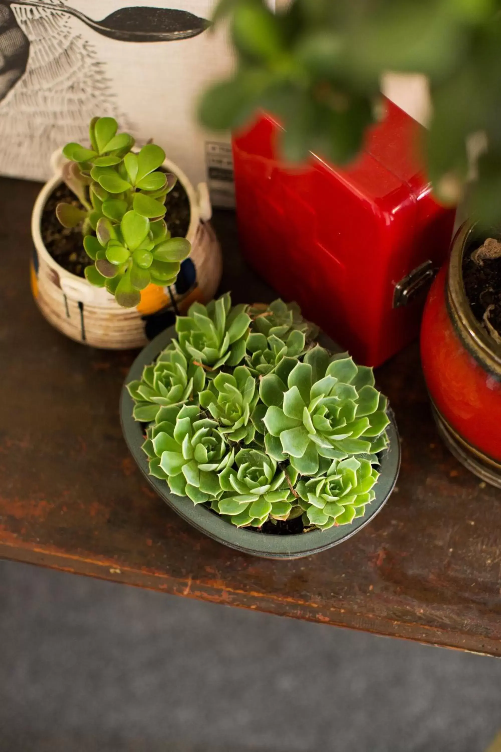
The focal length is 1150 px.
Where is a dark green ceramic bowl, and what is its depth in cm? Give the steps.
Pixel: (222, 525)
Endpoints: (122, 428), (357, 532)
Apparent span = √((357 - 122)² + (532 - 428)²) = 257 px
Physical span ≈ 17.1 cm
Depth = focal length · physical span / apparent span = 1150 · 17.1 / 257 = 76.5 cm
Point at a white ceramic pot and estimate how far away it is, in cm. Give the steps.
Pixel: (101, 305)
Endpoints: (37, 302), (220, 254)
Apparent span = √((220 - 37)² + (302 - 254)²) = 189 px
Physical span ≈ 13.9 cm
Depth = focal length · physical span / apparent span = 1150 · 13.9 / 189 = 84.6 cm
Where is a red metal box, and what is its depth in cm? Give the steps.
Pixel: (345, 234)
Endpoints: (257, 121), (417, 331)
Apparent span = √((417 - 257)² + (331 - 121)²) = 264 px
Physical span ≈ 18.3 cm
Depth = focal length · physical span / apparent span = 1150 · 18.3 / 264 = 79.7 cm
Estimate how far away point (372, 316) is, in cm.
81.7
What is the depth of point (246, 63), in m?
0.503
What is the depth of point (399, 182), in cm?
73.6
